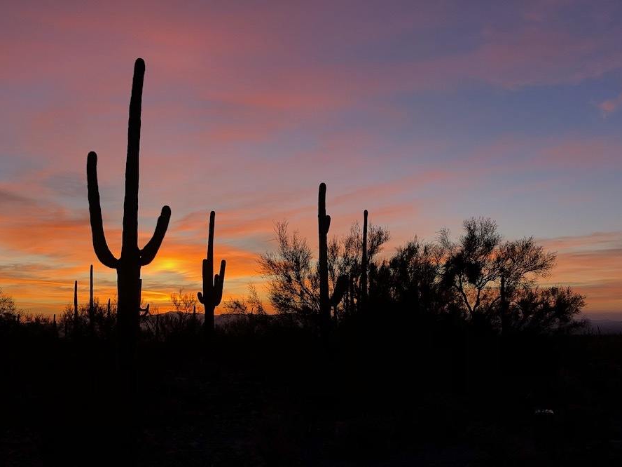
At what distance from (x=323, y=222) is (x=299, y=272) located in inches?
90.4

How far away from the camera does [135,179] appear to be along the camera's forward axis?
48.7 ft

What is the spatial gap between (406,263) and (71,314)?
1397 cm

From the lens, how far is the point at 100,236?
47.4 ft

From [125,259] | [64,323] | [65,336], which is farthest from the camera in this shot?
[64,323]

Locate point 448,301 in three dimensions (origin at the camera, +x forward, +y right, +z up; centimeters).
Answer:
(2246, 439, -218)

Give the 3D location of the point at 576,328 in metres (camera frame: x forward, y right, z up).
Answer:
(24.04, 9.12, -3.27)

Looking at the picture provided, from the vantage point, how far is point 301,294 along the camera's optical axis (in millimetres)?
23454

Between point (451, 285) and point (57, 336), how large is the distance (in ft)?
42.0

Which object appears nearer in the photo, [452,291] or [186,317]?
[452,291]

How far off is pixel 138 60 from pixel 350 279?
10829 millimetres

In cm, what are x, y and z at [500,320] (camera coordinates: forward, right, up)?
(2265, 611, -279)

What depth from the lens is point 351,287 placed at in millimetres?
23122

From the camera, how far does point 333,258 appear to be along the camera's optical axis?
79.8 feet

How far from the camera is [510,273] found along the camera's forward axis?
81.2ft

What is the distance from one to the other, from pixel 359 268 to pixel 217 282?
6090mm

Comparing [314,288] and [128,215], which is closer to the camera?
[128,215]

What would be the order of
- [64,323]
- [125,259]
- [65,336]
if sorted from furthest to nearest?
1. [64,323]
2. [65,336]
3. [125,259]

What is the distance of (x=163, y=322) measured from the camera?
90.0 feet

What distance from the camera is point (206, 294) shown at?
26837 millimetres

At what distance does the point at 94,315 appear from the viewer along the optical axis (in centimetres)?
2308

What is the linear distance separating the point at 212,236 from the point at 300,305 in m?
6.58

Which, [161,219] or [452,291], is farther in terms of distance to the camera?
[452,291]
